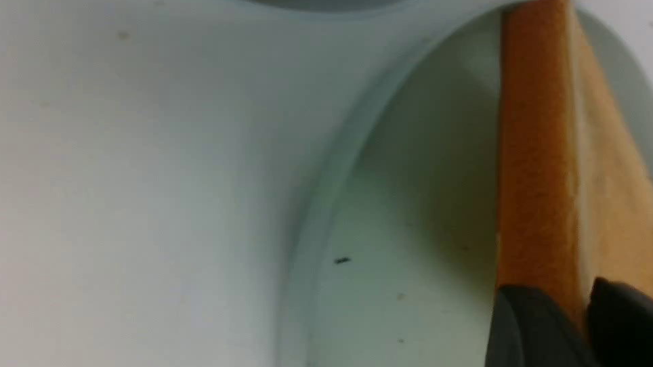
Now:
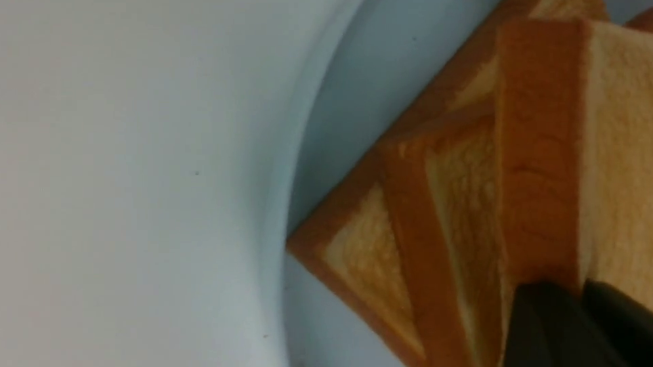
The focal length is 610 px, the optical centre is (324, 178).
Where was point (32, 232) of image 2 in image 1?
out of view
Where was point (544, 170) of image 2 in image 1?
moved
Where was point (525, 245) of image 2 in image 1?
moved
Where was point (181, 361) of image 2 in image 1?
out of view
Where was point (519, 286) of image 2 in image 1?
on the gripper
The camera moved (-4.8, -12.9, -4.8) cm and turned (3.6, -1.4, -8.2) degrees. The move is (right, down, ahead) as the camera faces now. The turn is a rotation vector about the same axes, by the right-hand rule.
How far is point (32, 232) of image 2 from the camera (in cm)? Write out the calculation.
Match in image 1: out of view, so can't triangulate
Depth ≈ 11.6 cm
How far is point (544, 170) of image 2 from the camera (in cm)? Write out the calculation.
Match in image 1: it moved, so can't triangulate
Depth ≈ 11.0 cm
